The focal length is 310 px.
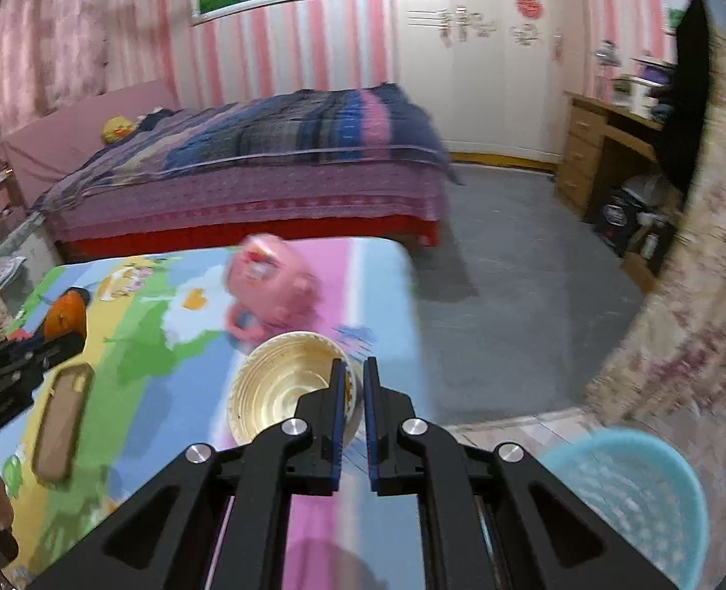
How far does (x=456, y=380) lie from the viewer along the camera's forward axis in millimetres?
821

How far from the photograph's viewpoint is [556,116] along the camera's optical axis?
1829 mm

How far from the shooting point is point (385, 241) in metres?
0.41

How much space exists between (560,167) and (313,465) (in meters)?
2.23

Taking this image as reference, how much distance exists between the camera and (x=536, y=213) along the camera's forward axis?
1.55 meters

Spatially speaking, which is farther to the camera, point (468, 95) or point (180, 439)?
point (468, 95)

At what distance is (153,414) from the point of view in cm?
22.4

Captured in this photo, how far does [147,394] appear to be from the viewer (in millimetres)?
240

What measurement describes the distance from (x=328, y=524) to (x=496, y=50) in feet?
8.43

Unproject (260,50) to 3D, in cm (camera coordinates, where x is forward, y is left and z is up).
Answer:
(208.1, 91.5, 222.0)

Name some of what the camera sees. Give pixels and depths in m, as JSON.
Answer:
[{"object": "small cream-coloured cup", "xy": [284, 392], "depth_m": 0.123}]

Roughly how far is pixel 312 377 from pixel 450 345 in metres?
0.85

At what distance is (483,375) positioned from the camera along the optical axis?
2.705 feet

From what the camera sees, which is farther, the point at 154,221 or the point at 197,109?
the point at 197,109

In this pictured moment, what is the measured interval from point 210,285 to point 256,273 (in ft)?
0.42

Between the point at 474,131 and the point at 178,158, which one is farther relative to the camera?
the point at 474,131

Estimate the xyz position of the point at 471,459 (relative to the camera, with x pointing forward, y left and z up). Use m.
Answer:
(0.072, -0.029, -0.044)

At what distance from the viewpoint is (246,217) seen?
1.04 metres
